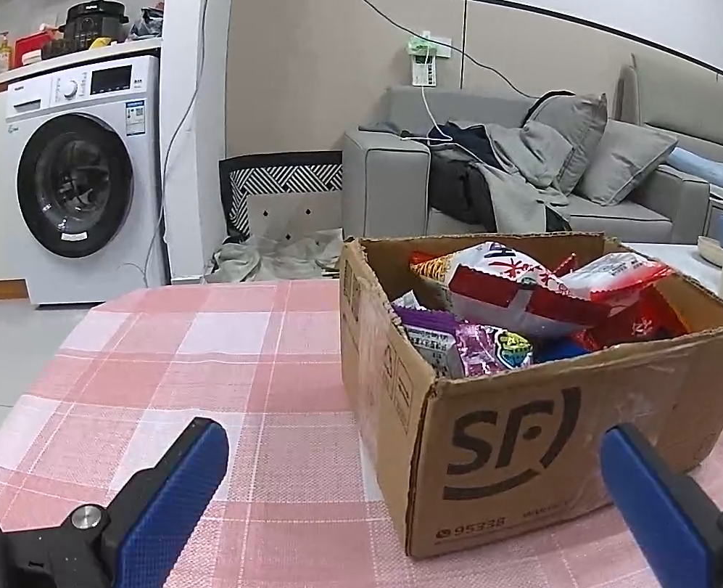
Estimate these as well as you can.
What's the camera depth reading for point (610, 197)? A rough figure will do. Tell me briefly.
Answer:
Point (610, 197) sits about 72 inches away.
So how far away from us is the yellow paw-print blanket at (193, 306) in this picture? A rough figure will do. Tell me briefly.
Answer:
I can't tell, because I don't see any yellow paw-print blanket.
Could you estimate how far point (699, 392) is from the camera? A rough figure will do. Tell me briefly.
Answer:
The depth is 7 inches.
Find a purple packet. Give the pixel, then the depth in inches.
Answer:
(469, 343), 8 inches
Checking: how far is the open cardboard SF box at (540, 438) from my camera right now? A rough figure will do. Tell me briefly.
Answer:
6 inches.
